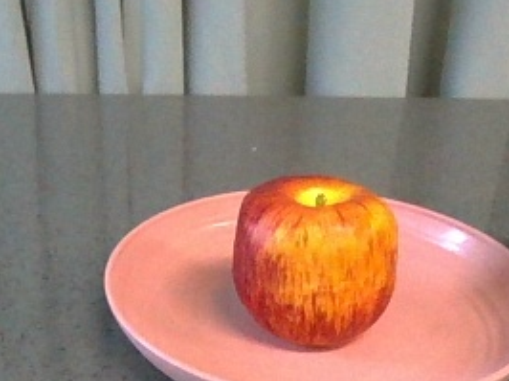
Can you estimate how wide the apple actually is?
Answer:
6.6 centimeters.
